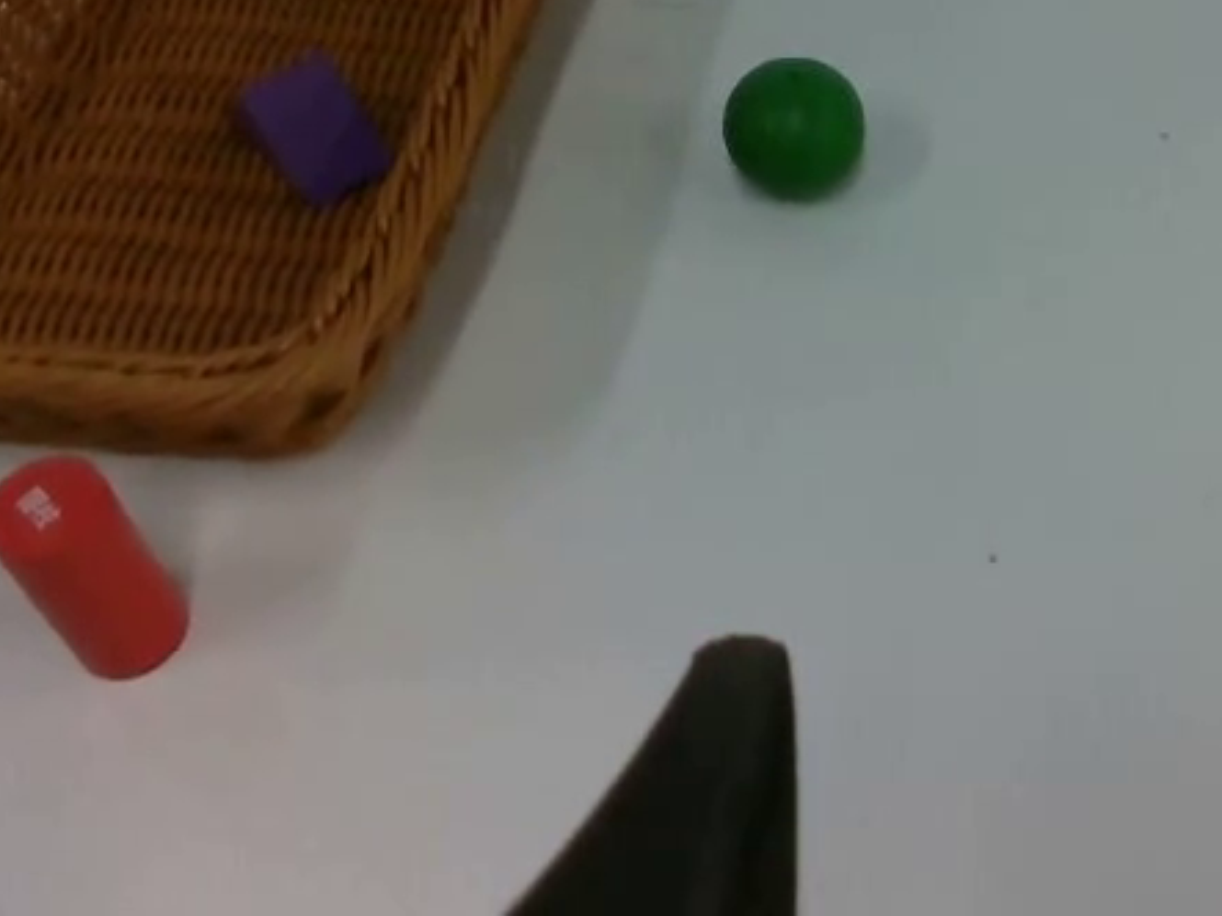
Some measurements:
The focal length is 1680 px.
From the image, the width of the purple block is estimated at 31 millimetres.
The width across the green ball works out to 44 millimetres.
